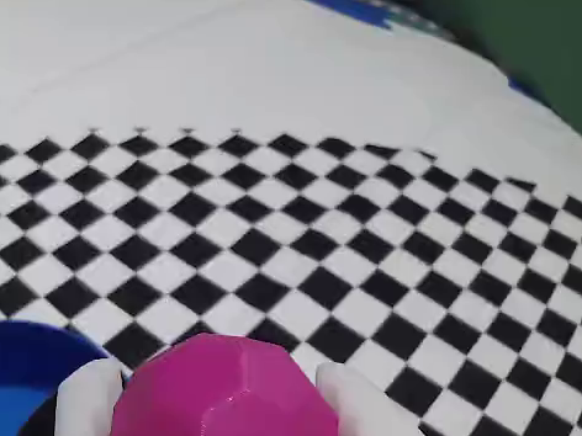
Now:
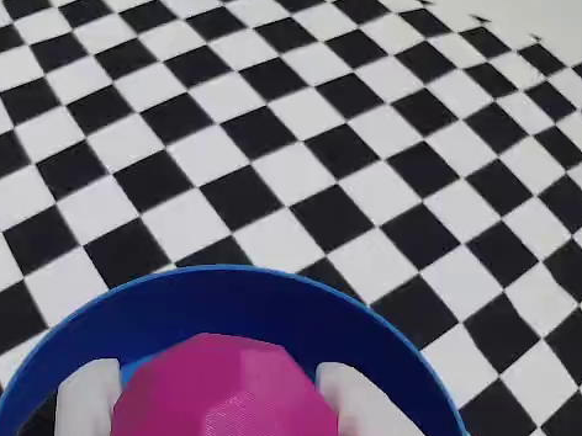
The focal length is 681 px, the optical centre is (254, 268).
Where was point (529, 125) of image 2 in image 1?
[223, 200]
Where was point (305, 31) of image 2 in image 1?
[51, 176]
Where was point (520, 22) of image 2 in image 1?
[224, 122]
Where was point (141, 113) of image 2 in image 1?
out of view
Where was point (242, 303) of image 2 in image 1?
[2, 347]
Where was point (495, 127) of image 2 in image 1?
[193, 209]
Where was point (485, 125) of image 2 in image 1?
[185, 209]
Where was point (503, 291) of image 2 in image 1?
[199, 318]
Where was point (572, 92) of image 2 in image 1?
[266, 165]
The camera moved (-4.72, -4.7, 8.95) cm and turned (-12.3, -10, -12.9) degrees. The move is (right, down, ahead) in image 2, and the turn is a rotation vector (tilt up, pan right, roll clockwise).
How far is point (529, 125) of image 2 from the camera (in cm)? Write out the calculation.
Match in image 1: (223, 200)
Lens distortion: too large to triangulate
Estimated depth ≈ 23.7 cm
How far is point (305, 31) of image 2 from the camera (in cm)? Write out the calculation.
Match in image 1: (51, 176)
Lens distortion: too large to triangulate
Estimated depth ≈ 25.4 cm
